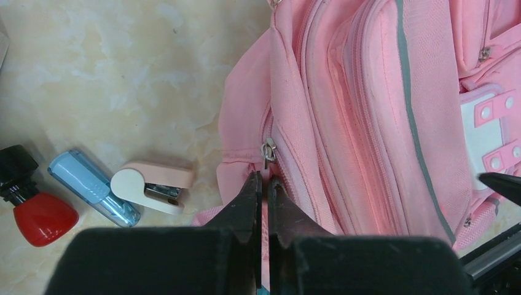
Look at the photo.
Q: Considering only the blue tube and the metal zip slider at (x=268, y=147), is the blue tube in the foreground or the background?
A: the background
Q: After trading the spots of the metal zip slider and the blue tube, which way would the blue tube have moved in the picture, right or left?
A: right
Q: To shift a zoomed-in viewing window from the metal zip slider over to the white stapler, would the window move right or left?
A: left
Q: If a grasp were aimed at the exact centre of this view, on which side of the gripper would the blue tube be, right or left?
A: left
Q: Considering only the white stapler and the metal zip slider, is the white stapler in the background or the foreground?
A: the background
